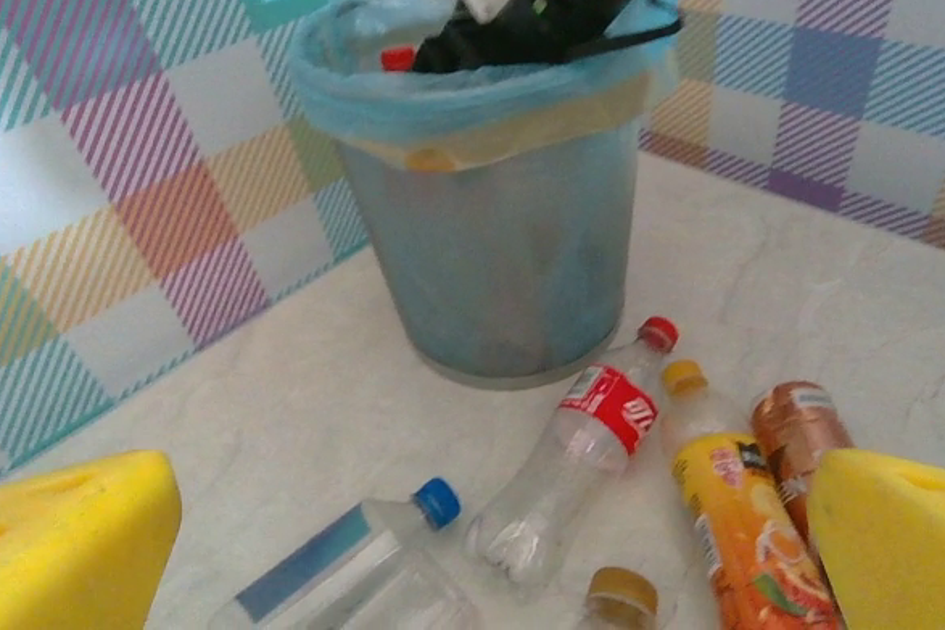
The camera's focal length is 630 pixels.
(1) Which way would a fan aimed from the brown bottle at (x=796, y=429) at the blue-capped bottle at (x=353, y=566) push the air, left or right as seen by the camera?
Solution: left
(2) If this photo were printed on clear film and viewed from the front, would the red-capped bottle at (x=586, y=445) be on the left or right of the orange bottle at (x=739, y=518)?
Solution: left
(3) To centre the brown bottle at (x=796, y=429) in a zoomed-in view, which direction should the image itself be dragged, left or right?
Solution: left
